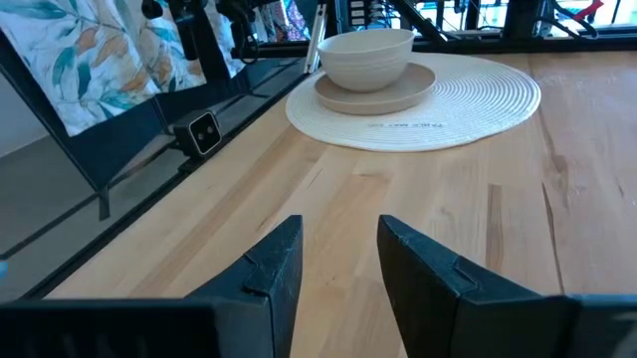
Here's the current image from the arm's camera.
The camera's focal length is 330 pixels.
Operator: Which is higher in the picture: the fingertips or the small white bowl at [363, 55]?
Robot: the small white bowl at [363, 55]
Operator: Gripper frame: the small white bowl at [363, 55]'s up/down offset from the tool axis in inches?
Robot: up 2.3 inches
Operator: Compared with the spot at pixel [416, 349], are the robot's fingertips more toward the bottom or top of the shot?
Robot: top
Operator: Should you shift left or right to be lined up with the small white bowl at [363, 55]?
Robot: right
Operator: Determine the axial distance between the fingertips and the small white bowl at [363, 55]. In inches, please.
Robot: 14.4 inches
